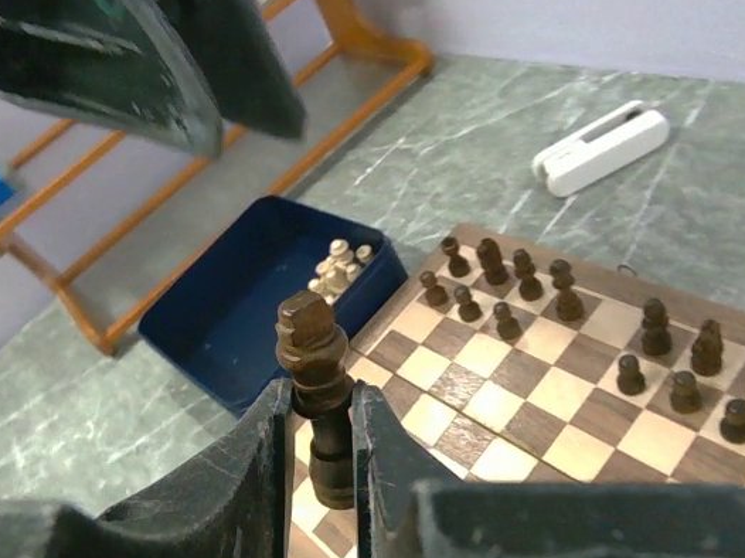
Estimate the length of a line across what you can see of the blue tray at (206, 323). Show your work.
True size ≈ 20.6 cm
Edges: (192, 380), (352, 221)
Apparent size = √((352 - 192)² + (380 - 221)²) = 226 px
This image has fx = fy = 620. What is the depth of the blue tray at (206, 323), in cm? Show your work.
Depth = focal length × true size / apparent size = 620 × 20.6 / 226 = 56.5 cm
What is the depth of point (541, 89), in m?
0.616
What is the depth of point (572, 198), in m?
0.508
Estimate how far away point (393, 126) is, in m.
0.688
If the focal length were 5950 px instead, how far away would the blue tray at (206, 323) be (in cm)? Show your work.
Depth = focal length × true size / apparent size = 5950 × 20.6 / 226 = 542.3 cm
